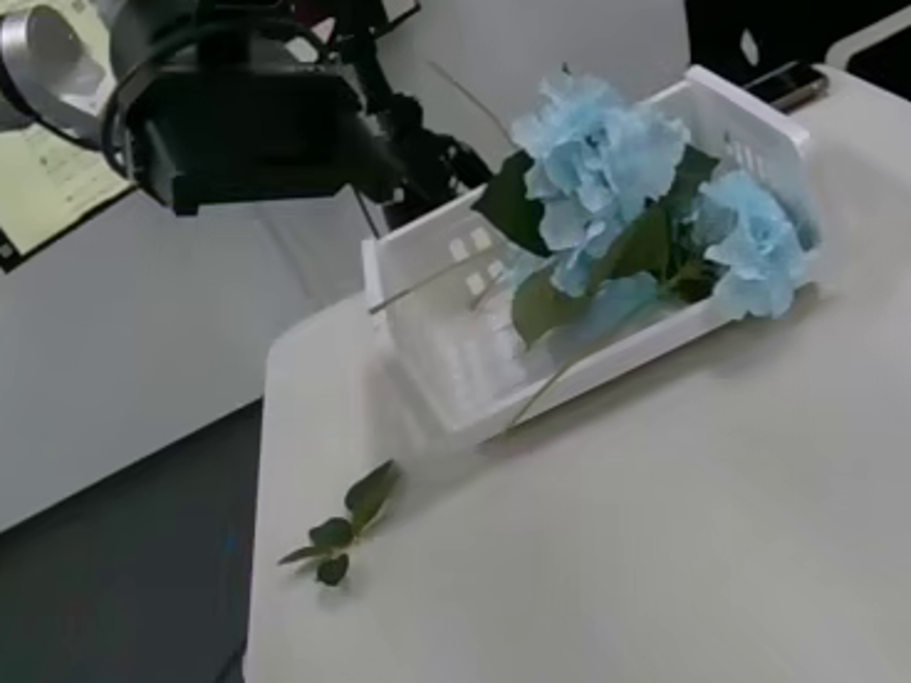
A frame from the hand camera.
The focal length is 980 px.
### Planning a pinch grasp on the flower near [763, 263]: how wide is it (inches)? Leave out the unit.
2.5

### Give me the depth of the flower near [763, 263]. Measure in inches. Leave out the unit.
28.4

